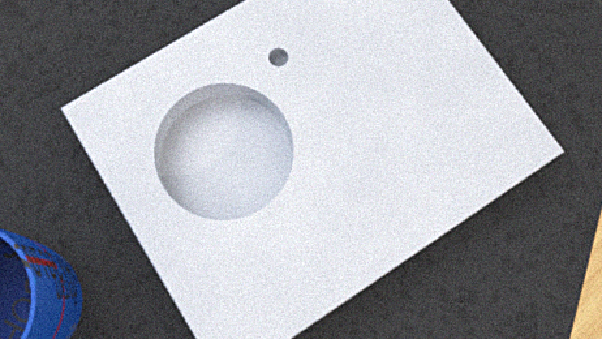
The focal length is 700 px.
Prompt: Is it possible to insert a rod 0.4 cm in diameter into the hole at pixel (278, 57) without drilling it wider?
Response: Yes

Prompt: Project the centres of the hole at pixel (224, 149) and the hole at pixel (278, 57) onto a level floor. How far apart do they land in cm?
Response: 4.0 cm

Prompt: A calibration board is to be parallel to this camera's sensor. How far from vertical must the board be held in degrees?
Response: 79 deg

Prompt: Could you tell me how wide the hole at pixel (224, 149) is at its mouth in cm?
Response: 5.0 cm

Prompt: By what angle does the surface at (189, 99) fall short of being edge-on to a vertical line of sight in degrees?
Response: 2 deg

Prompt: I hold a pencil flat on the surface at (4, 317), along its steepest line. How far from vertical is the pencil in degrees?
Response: 90 deg

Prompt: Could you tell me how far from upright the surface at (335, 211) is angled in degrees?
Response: 90 deg

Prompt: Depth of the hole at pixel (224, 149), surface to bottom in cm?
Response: 1.7 cm

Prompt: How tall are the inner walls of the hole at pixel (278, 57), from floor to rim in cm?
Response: 0.8 cm

